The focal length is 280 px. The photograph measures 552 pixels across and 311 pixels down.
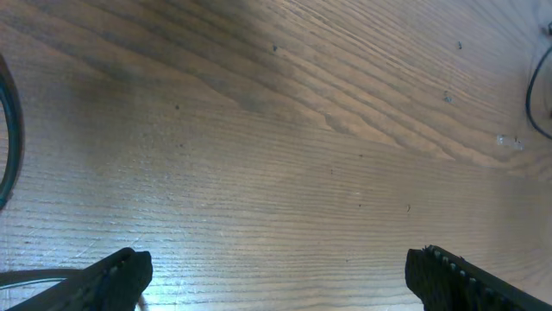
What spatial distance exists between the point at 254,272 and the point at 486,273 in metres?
0.18

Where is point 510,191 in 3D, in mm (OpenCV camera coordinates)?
(366, 53, 440)

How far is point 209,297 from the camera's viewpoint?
203 millimetres

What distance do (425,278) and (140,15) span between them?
199 millimetres

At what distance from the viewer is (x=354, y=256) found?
0.28 meters

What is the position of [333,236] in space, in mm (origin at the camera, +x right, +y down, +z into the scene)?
(50, 72, 259)

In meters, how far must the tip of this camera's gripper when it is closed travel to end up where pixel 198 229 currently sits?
0.12

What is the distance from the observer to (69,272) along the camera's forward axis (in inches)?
6.31

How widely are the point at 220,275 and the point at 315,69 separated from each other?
0.592ft

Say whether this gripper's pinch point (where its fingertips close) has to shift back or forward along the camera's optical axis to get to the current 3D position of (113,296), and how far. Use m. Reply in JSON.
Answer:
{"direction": "back", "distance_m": 0.019}

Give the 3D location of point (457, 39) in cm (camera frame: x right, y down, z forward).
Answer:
(21.8, -14.6, 34.0)

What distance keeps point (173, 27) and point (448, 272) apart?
194mm

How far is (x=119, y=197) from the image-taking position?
0.560 ft

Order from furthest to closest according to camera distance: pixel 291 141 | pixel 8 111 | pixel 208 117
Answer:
pixel 291 141
pixel 208 117
pixel 8 111

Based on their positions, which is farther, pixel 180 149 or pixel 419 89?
pixel 419 89

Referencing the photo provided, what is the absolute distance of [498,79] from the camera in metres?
0.40

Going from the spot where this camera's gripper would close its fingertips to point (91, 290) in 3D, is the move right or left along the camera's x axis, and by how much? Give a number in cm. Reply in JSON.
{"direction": "left", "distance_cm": 4.4}

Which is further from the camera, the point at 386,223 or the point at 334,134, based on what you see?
the point at 386,223

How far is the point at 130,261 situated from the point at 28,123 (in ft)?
0.39

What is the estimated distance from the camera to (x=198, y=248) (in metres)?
0.20

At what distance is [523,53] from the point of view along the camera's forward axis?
0.43 meters

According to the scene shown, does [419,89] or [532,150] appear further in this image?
[532,150]

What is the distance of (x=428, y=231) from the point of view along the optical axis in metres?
0.33

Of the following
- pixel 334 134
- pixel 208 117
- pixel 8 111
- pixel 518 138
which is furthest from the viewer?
pixel 518 138

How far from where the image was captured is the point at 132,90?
17.1cm

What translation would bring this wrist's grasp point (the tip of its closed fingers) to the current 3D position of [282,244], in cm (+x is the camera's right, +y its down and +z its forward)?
(0.3, 3.8, 13.6)

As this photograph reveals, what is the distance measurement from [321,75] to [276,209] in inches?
4.71
